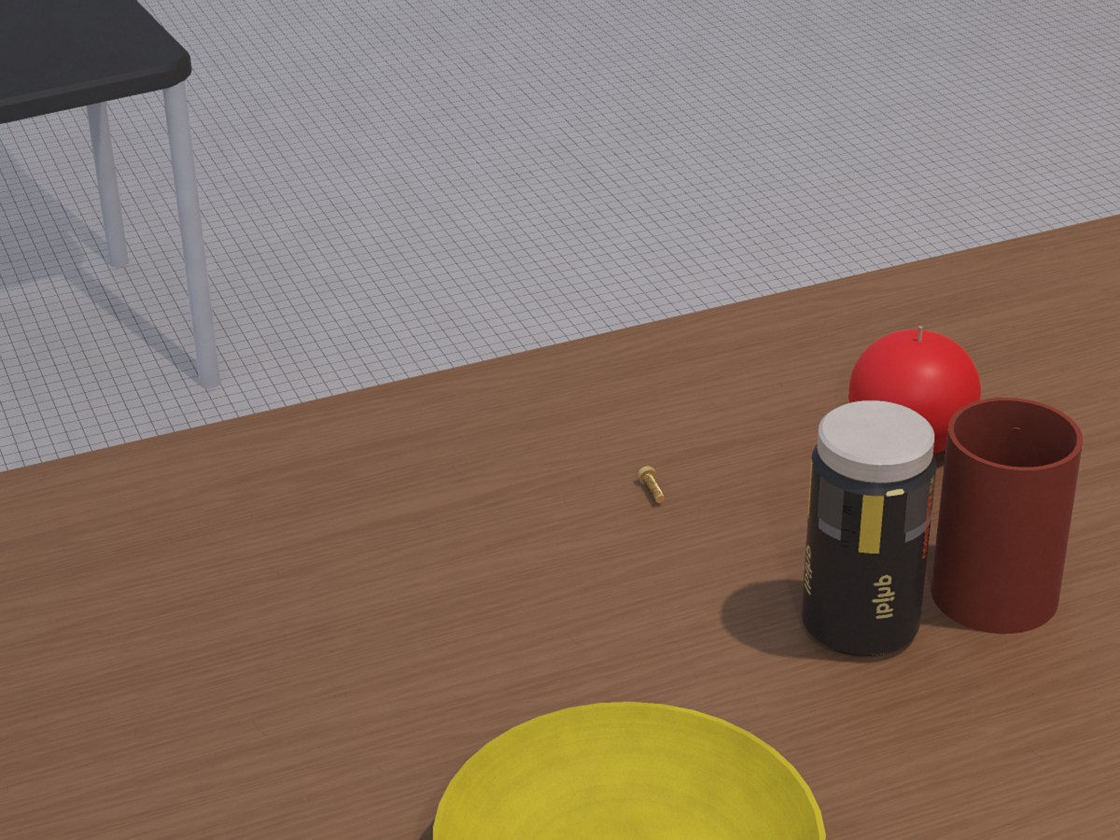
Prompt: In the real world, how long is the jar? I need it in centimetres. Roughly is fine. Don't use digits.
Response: Fourteen centimetres

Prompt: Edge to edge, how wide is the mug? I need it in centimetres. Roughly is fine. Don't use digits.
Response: Seven centimetres

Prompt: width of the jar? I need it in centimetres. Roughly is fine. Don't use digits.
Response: Six centimetres

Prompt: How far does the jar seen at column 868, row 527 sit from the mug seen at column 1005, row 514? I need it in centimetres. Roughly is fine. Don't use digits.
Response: Eight centimetres

